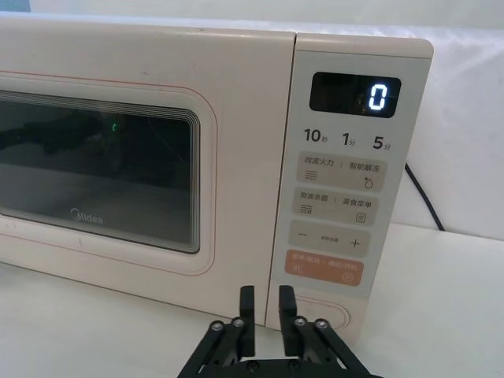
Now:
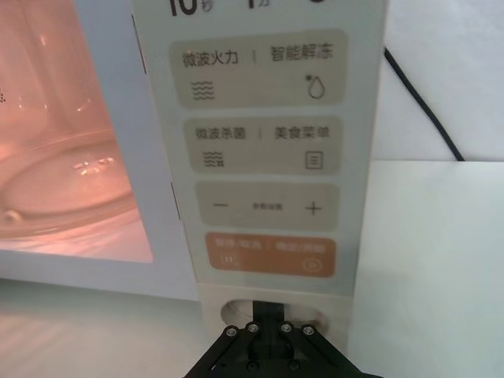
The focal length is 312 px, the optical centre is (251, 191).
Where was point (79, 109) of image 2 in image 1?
hidden
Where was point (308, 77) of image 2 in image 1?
[366, 178]
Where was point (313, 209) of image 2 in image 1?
[355, 243]
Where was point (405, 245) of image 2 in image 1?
[396, 286]
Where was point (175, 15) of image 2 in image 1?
[307, 140]
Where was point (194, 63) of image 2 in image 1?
[310, 162]
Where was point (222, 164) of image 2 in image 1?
[310, 212]
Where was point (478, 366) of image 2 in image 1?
[440, 367]
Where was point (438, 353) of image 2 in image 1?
[414, 357]
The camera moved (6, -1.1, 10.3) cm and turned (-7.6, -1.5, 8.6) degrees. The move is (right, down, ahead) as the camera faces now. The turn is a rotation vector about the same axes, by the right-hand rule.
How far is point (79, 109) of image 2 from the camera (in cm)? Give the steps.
In image 1: hidden, so can't triangulate
Depth by eye ≈ 46.6 cm
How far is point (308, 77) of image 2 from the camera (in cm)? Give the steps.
In image 1: (366, 178)
Lens distortion: small
Without the rotation = (366, 178) rotated by (7.6, 1.5, -8.6) degrees = (371, 118)
Disparity in x = 371 − 308 = 63 px
Pixels from centre = 371 − 251 = 120 px
Depth = (focal length × move right − pixels from centre × move ahead) ÷ disparity = (312 × 6 − 120 × 10.3) ÷ 63 = (1872 − 1236) ÷ 63 = 636 ÷ 63 = 10.1 cm
